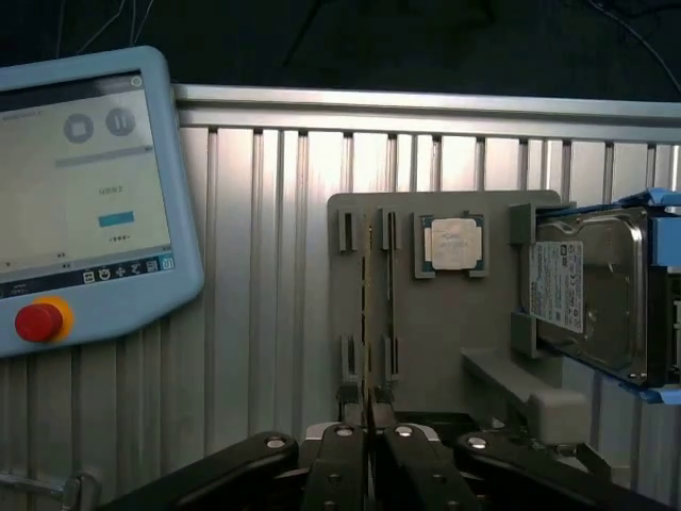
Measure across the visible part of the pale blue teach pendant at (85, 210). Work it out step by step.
Real size ≈ 22.8 cm
Endpoints: (63, 59), (105, 339)
Size in the image = √((105 - 63)² + (339 - 59)²) = 283 px
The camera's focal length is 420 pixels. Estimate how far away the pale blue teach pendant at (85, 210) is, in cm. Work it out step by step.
Distance from the camera = focal length × real size / size in the image = 420 × 22.8 / 283 = 33.8 cm
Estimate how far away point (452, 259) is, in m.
0.356
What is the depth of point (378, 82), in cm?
115.3
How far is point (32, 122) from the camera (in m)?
0.336
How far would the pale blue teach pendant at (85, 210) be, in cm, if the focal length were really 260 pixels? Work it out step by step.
Distance from the camera = focal length × real size / size in the image = 260 × 22.8 / 283 = 20.9 cm
